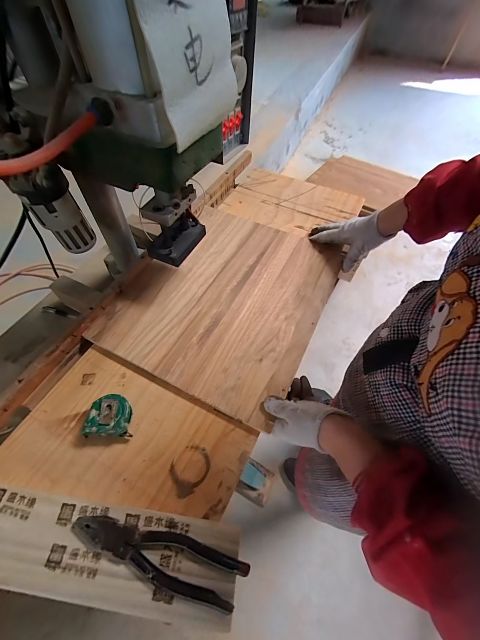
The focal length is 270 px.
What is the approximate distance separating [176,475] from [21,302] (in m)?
1.143

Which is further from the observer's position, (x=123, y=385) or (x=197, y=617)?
(x=123, y=385)

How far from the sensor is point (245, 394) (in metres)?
0.403

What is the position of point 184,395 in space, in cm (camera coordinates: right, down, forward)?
(-8.8, 11.9, 41.3)

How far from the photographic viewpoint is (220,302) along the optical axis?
1.641 ft

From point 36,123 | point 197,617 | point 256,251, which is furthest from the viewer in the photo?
point 256,251

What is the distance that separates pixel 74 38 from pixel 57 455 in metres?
0.473

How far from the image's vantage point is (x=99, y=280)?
678 millimetres

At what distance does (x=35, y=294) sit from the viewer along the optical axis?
1113 mm

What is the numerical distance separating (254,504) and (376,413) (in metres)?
0.861

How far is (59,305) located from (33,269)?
77.0cm

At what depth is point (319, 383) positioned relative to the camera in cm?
127.9

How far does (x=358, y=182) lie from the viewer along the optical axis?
3.999 feet

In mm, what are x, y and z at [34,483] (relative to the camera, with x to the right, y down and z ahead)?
(-270, 215, 336)

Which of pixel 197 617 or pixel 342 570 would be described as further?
pixel 342 570

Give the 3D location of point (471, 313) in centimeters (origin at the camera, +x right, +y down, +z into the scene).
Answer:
(17.3, -0.4, 20.8)

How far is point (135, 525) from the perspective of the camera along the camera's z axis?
30.4 centimetres

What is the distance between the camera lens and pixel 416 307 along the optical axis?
32.4cm

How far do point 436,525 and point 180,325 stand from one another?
0.402 m

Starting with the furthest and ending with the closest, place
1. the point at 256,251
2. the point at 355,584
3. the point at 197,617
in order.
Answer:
the point at 355,584 → the point at 256,251 → the point at 197,617

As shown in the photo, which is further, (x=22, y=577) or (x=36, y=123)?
(x=36, y=123)

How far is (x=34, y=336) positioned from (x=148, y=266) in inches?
12.12

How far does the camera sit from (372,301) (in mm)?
1569
